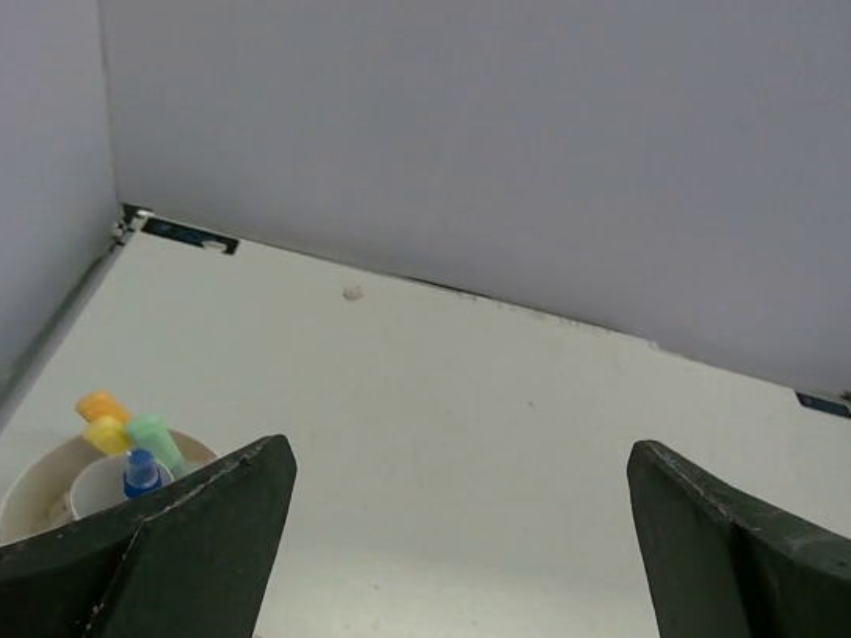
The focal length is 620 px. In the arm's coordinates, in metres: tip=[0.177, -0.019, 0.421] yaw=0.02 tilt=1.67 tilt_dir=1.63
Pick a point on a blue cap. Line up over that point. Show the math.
Blue cap: at (141, 477)
Spot straight below the gripper: below the picture
Gap right in the picture: about -0.130 m
Gap up in the picture: about 0.143 m
Picture right, in the arm's axes = (cos(yaw), sin(yaw)) = (cos(0.02), sin(0.02)) = (1.000, 0.020)
Picture up, in the arm's axes = (-sin(yaw), cos(yaw)) = (-0.020, 1.000)
Move = gap right * picture right + gap up * picture up = -0.130 * (1.000, 0.020) + 0.143 * (-0.020, 1.000) = (-0.133, 0.140) m
New position = tip + move = (0.177, -0.019) + (-0.133, 0.140) = (0.044, 0.121) m
Length of the move = sqrt((-0.133)^2 + 0.140^2) = 0.193 m
Lined up to begin with (within 0.02 m)? 0.193 >= 0.02, so no
